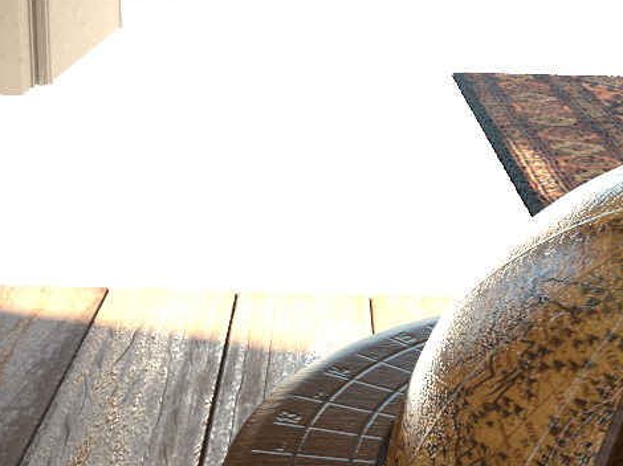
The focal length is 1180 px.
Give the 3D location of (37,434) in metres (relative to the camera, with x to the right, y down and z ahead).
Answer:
(-0.81, 0.59, 3.48)

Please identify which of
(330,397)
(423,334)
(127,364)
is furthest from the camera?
(127,364)

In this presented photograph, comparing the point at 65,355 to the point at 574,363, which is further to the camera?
the point at 65,355

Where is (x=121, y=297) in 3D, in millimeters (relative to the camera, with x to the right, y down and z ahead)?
(-737, 248, 4567)

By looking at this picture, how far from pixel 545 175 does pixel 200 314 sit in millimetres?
2668

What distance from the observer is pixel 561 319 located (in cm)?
109

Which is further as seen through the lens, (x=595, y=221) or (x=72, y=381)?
(x=72, y=381)

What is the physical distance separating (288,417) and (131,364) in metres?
2.59

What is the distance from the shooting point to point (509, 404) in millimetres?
1087

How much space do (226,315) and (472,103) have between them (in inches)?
168

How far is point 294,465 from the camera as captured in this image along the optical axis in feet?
4.43

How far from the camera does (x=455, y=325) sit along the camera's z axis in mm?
1251

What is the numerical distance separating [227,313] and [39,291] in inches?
30.3

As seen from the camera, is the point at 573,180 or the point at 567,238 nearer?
the point at 567,238

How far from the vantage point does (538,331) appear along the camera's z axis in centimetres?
110

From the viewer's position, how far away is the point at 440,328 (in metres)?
1.30

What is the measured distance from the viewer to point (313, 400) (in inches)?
59.4

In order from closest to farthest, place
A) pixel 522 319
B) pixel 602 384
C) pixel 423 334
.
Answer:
1. pixel 602 384
2. pixel 522 319
3. pixel 423 334

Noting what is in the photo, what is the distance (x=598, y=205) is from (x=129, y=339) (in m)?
3.15

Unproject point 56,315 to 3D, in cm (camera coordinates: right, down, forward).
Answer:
(-95, 31, 437)

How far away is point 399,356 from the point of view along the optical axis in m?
1.65

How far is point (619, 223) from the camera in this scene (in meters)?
1.14

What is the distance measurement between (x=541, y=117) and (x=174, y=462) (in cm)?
511
